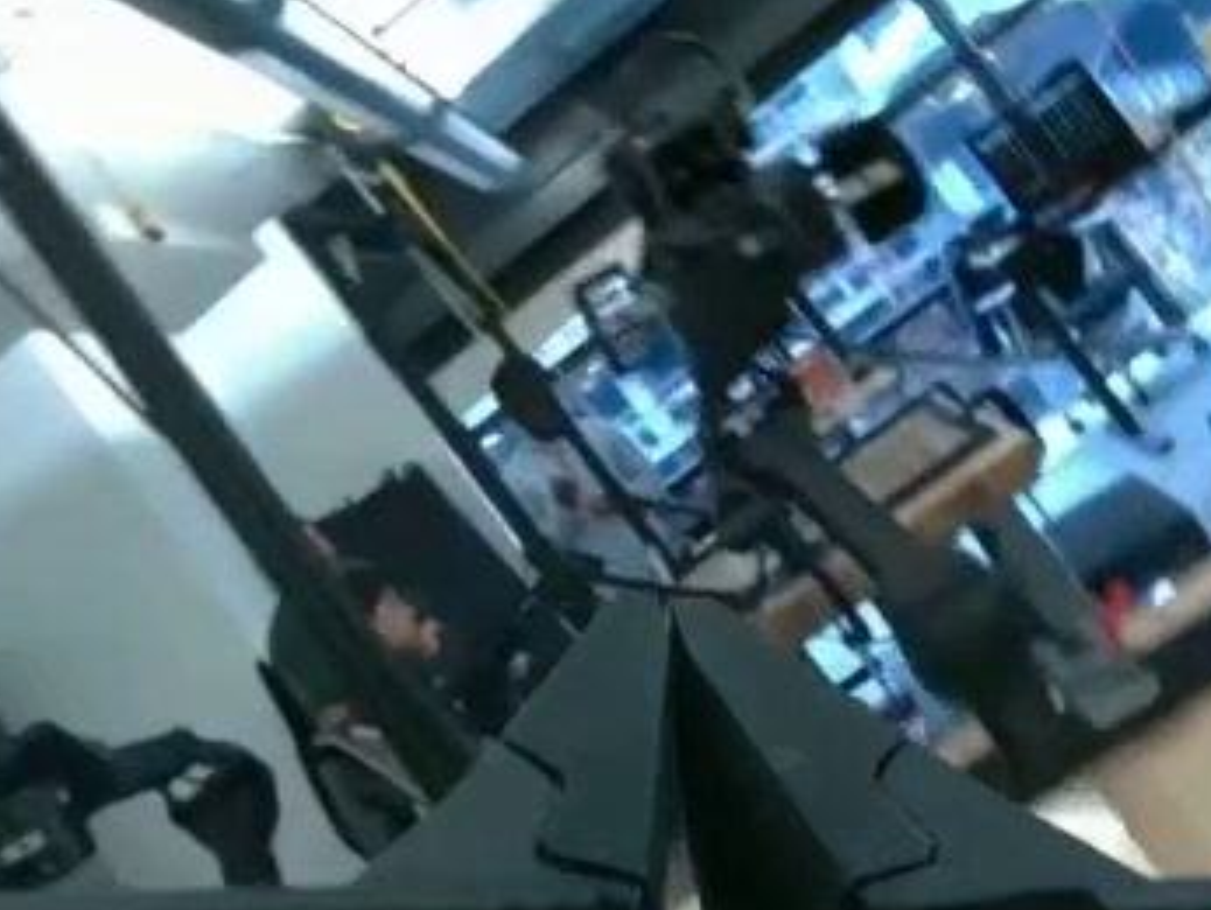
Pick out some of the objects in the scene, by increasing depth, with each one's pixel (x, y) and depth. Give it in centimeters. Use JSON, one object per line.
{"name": "black computer monitor", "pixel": [1072, 134], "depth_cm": 432.0}
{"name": "black office chair", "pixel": [1065, 264], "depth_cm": 447.4}

